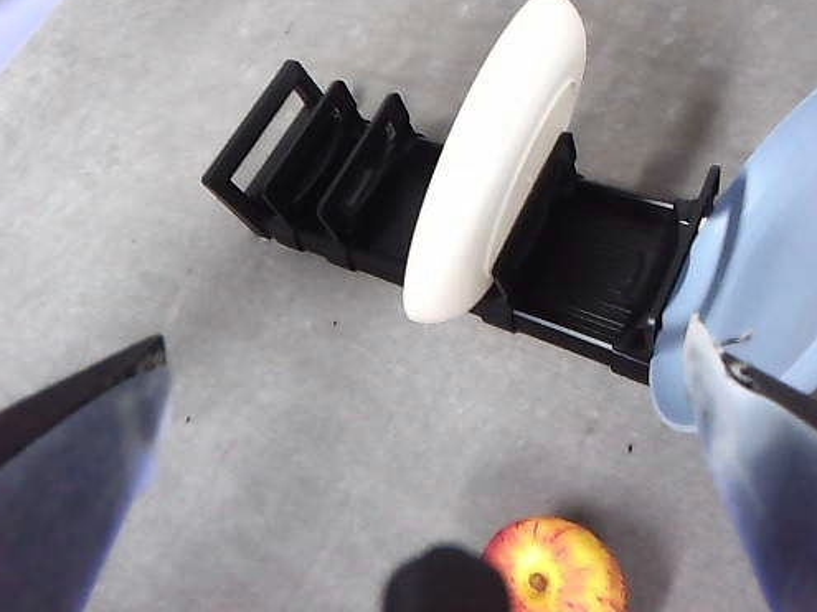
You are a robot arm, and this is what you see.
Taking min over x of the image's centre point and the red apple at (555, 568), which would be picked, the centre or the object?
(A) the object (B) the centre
(B) the centre
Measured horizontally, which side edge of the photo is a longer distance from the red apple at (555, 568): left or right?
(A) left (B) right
(A) left
